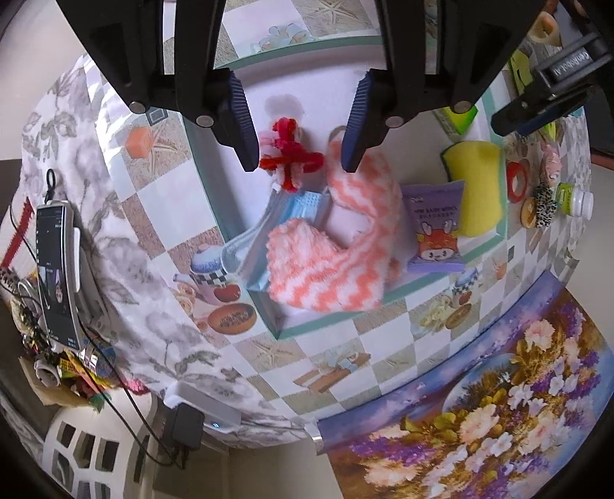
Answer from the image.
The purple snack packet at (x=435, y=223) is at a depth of 18 cm.
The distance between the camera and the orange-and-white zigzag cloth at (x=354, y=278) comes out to 14 cm.
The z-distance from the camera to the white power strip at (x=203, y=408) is 23 cm.
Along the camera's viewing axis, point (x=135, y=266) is 19 cm out.
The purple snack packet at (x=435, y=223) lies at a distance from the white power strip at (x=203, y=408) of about 36 cm.
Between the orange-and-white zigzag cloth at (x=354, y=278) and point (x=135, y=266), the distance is 21 cm.
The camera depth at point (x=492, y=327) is 30 cm.
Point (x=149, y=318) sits 21 cm from the camera.
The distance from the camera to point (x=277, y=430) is 30 cm.
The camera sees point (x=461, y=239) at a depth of 23 cm.
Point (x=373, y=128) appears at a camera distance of 8 cm.
